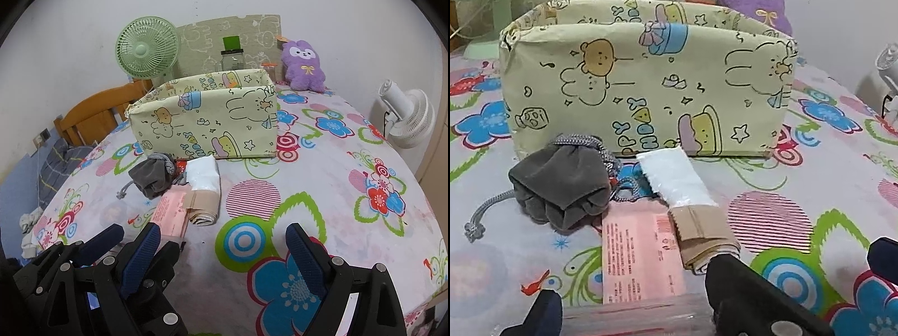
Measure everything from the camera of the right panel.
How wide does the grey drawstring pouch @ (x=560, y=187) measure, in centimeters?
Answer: roughly 6.0 cm
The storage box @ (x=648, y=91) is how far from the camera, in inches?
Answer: That's 7.8 in.
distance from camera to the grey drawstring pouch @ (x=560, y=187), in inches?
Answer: Approximately 6.5 in.
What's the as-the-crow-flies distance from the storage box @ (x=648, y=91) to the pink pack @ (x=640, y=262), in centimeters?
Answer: Roughly 11.0 cm in a straight line.
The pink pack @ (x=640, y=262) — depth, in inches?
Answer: Somewhere near 6.2 in.
